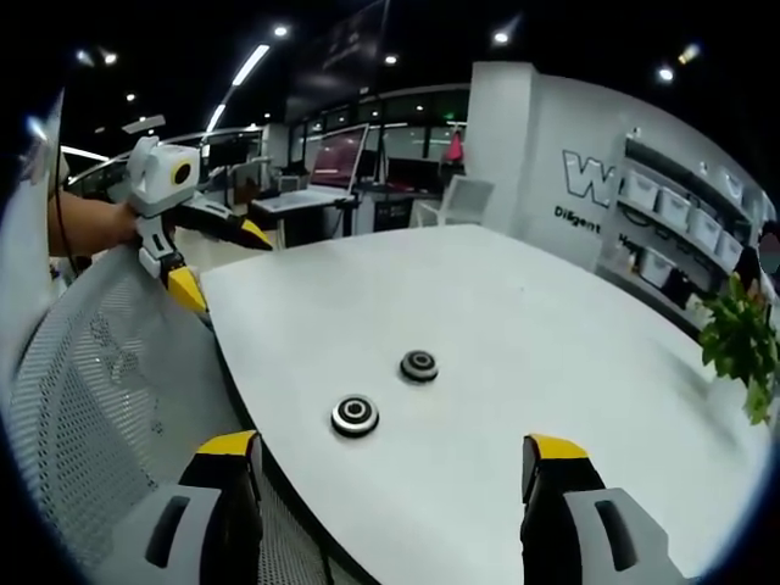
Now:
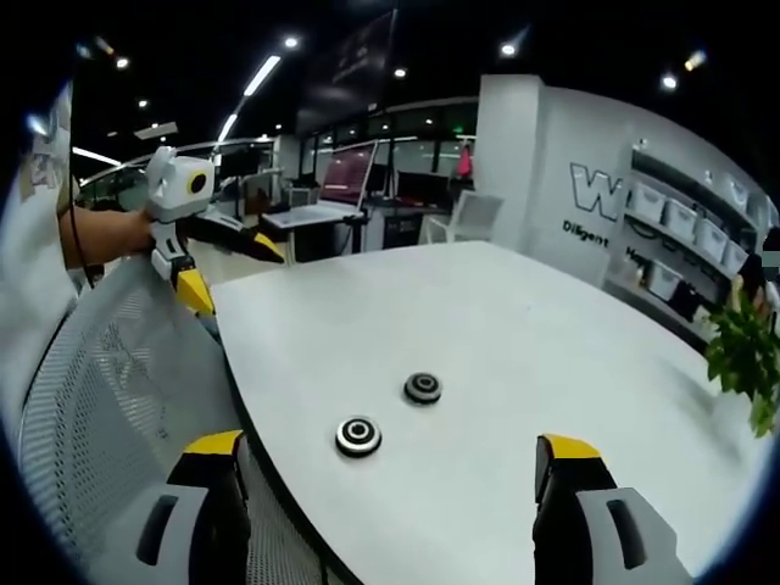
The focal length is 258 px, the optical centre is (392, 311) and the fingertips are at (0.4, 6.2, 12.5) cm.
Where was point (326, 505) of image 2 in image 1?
[323, 488]
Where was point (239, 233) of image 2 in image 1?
[226, 221]
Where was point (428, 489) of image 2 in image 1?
[427, 469]
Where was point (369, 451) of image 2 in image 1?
[366, 431]
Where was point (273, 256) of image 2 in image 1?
[262, 244]
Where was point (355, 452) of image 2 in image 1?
[351, 432]
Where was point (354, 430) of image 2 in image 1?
[350, 409]
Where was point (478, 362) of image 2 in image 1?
[472, 341]
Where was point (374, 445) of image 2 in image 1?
[371, 425]
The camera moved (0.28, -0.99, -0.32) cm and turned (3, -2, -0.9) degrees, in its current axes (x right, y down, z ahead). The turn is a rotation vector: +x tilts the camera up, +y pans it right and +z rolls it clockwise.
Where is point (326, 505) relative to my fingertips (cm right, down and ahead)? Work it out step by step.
Same point in image 1: (323, 488)
Lens distortion: too large to triangulate
Estimated depth ≈ 16.5 cm
Right of the camera ≈ -5.6 cm
Down from the camera ≈ 16.1 cm
From the fingertips = (right, down, depth) − fingertips = (-5.6, 16.1, 16.5) − (0.4, 6.2, 12.5) = (-6.0, 9.9, 4.0) cm
Between the fingers? no
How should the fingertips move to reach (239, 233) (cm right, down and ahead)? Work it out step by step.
Same point in image 1: (226, 221)
Lens distortion: too large to triangulate
Estimated depth ≈ 25.1 cm
Right of the camera ≈ -17.7 cm
Down from the camera ≈ -9.0 cm
From the fingertips = (right, down, depth) − fingertips = (-17.7, -9.0, 25.1) − (0.4, 6.2, 12.5) = (-18.1, -15.2, 12.6) cm
Between the fingers? no
